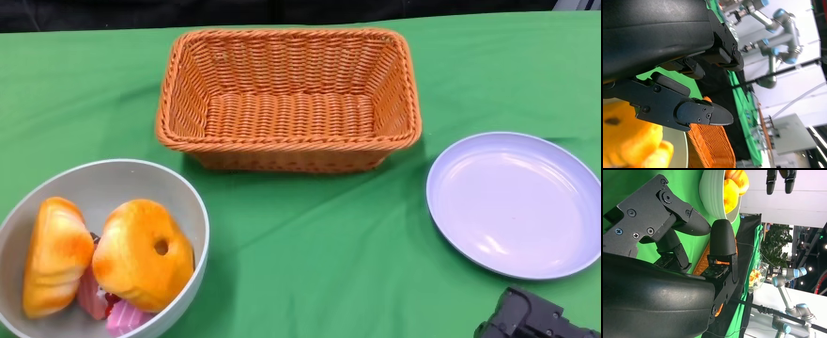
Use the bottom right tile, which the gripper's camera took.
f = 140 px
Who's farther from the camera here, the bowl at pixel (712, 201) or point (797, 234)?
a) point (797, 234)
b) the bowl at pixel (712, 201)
a) point (797, 234)
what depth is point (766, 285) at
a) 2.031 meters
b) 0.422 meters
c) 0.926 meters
a) 2.031 meters
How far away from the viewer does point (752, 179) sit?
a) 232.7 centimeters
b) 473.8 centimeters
a) 232.7 centimeters
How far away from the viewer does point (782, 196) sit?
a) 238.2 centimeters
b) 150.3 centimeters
a) 238.2 centimeters
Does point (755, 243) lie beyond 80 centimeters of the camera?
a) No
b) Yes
b) Yes
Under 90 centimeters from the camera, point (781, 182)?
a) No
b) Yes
a) No
